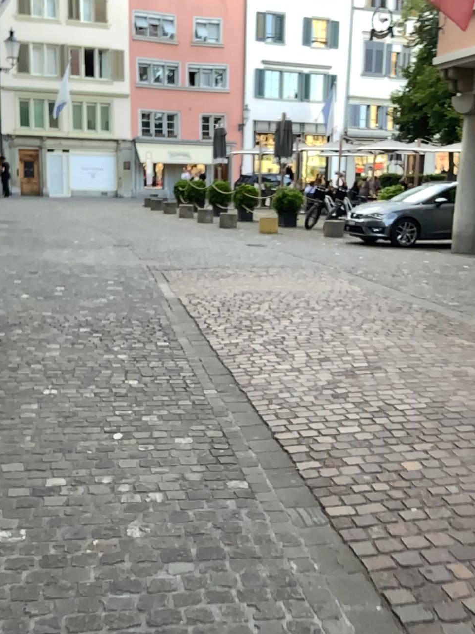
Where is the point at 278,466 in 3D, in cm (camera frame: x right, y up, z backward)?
(19, -70, -369)

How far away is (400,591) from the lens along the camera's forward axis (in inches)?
100

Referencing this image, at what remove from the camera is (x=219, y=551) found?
9.17 ft

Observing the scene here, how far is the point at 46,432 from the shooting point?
396cm

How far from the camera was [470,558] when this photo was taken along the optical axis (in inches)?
109

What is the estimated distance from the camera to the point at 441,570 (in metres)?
2.69

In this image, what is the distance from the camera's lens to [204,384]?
4964 millimetres

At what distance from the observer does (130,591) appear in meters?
2.47

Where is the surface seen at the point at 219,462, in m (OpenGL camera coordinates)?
(-0.09, -0.69, -3.71)

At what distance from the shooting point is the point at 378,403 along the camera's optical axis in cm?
465

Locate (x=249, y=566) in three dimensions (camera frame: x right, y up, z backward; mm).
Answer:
(40, -855, -2691)

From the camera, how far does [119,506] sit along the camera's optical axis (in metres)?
3.14
